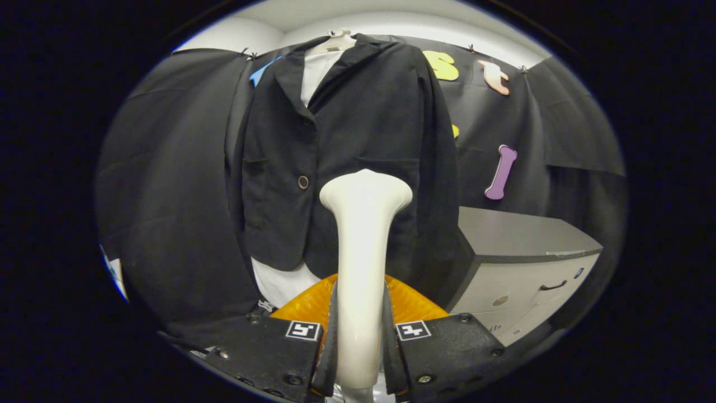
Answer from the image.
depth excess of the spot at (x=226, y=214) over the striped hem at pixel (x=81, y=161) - no striped hem in view
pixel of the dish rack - no dish rack visible
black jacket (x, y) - (x=358, y=145)
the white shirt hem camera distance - 12.4 inches
